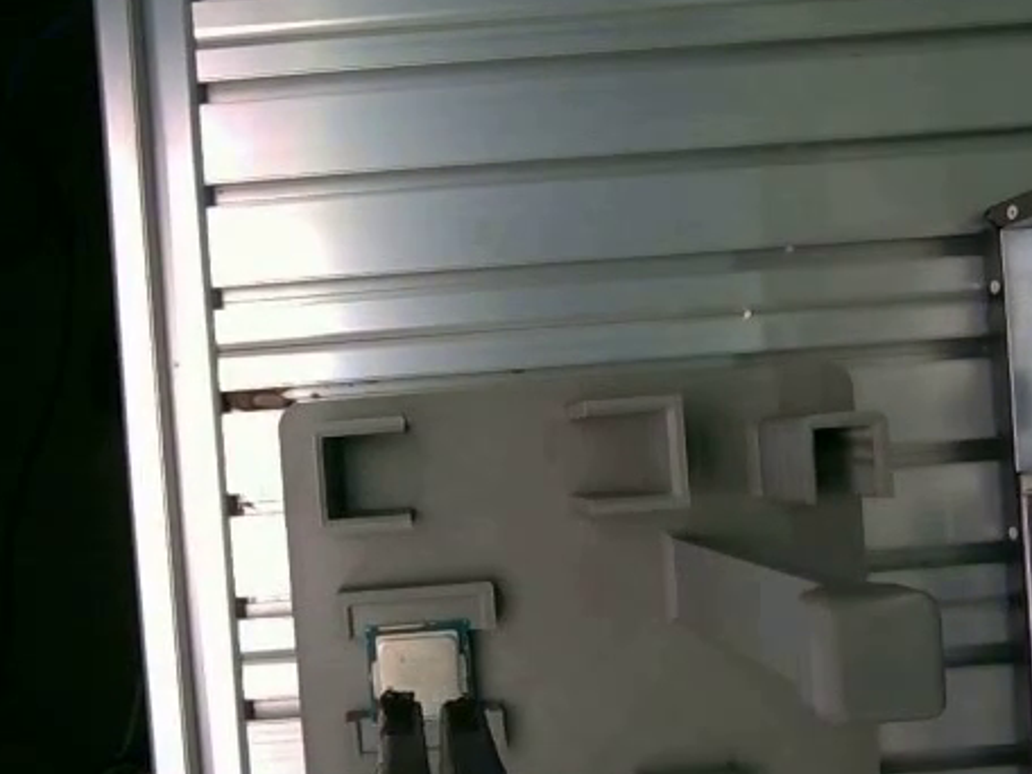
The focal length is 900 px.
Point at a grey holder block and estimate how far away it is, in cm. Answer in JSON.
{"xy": [809, 458], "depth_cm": 29.8}
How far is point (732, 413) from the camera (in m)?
0.340
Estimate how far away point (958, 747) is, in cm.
34.3
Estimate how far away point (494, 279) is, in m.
0.345
